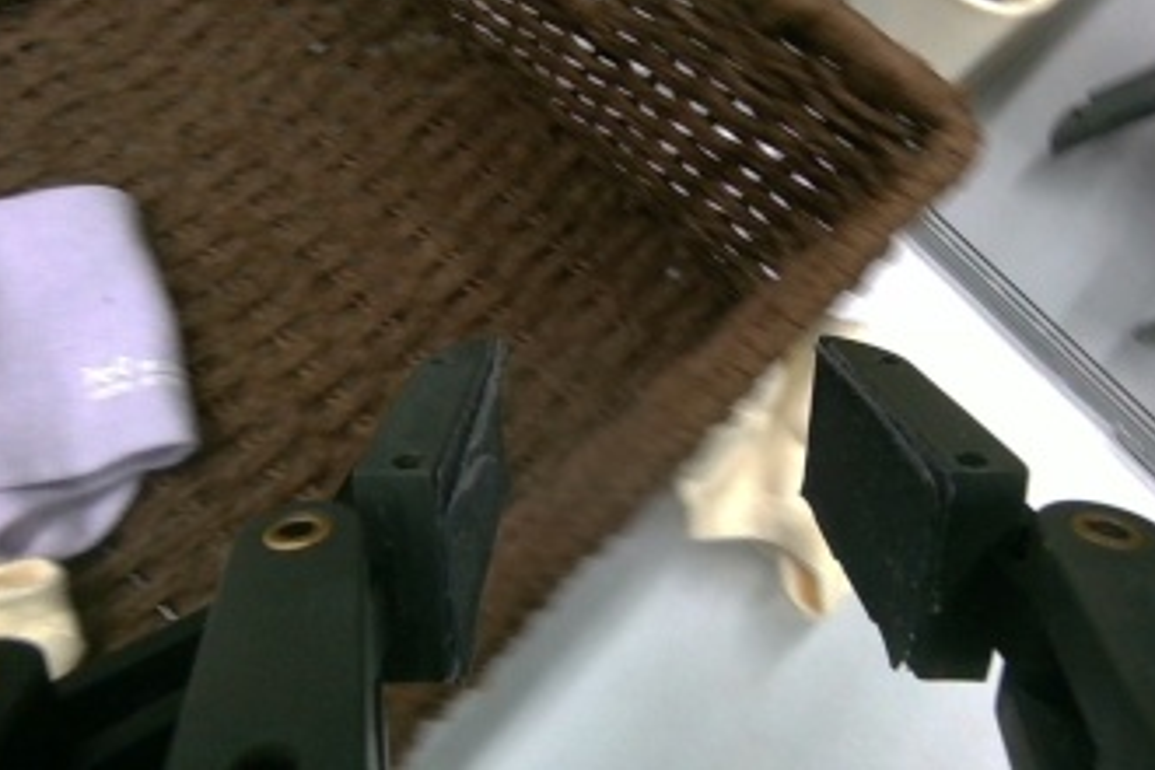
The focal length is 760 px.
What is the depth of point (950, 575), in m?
0.07
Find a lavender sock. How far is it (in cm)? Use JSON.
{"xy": [36, 327], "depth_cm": 20.0}
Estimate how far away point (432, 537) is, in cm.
7.0
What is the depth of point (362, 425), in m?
0.22
